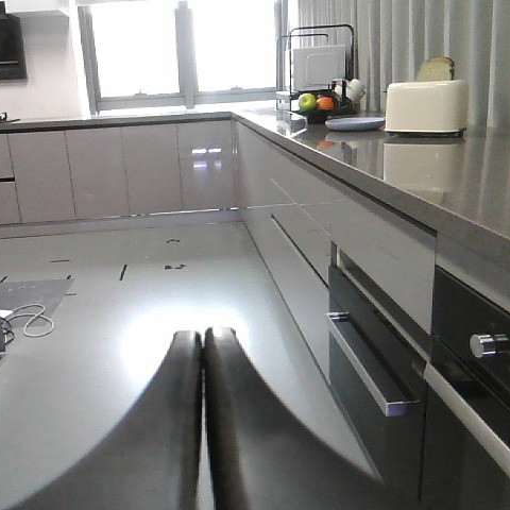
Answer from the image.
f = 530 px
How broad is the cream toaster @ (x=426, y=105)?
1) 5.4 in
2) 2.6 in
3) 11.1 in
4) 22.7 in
1) 5.4 in
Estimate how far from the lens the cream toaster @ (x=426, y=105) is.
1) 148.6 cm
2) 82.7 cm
1) 148.6 cm
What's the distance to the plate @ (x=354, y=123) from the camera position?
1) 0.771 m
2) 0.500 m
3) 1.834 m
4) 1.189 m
3) 1.834 m
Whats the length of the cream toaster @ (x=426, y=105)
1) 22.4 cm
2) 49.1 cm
1) 22.4 cm
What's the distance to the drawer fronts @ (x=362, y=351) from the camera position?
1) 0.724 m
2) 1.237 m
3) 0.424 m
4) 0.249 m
2) 1.237 m
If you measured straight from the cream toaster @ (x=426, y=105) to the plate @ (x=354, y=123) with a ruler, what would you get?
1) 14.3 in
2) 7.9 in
1) 14.3 in
